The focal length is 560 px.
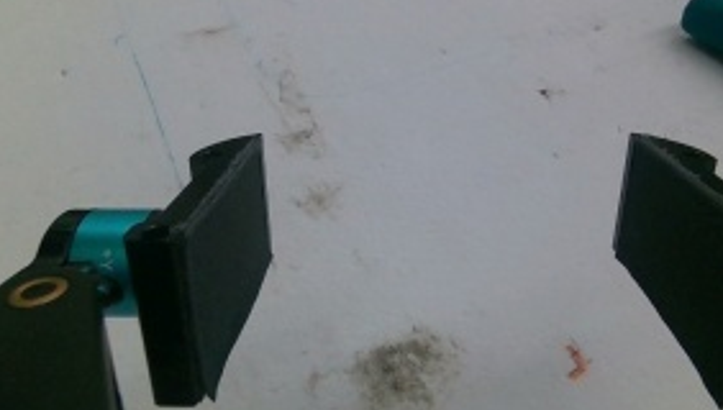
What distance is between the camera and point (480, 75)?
0.884 ft

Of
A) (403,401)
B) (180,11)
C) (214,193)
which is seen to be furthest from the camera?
(180,11)

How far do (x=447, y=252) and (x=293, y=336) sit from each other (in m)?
0.06

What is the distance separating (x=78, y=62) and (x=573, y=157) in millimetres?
237

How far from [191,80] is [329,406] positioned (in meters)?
0.17

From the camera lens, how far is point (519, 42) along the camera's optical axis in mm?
290

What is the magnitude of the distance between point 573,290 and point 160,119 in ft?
0.60

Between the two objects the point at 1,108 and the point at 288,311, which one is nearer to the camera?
the point at 288,311

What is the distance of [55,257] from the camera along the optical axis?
0.273ft

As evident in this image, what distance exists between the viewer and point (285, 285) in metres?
0.19

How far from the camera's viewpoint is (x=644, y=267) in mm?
97

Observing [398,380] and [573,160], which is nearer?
[398,380]

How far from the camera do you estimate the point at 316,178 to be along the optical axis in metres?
0.22

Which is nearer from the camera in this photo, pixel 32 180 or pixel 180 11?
pixel 32 180

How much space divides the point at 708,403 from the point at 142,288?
0.17 m

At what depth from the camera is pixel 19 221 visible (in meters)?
0.21

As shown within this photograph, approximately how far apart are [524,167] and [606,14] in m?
0.15

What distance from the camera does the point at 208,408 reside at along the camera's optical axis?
6.43 inches

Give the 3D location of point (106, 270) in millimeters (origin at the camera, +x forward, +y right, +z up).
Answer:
(83, -37, -9)

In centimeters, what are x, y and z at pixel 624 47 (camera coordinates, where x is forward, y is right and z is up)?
(29.0, 14.4, 8.6)

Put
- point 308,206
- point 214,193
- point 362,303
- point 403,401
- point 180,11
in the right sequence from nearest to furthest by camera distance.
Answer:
1. point 214,193
2. point 403,401
3. point 362,303
4. point 308,206
5. point 180,11

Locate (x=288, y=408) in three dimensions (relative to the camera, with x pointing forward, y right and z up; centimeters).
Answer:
(16.3, -2.0, -5.8)

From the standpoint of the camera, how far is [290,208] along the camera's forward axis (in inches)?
8.34
